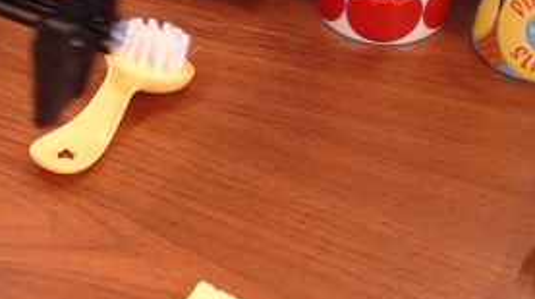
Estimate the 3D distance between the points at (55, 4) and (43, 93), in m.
0.032
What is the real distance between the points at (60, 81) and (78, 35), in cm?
2.0
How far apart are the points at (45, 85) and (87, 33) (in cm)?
2.5
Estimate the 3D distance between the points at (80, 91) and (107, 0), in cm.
5.6
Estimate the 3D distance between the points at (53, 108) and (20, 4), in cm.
3.8
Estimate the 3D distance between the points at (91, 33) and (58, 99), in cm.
2.8
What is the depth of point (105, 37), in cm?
39.4
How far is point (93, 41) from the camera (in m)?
0.398
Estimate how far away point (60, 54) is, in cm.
39.6
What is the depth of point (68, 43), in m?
0.391
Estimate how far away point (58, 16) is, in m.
0.390
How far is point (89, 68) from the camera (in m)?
0.427
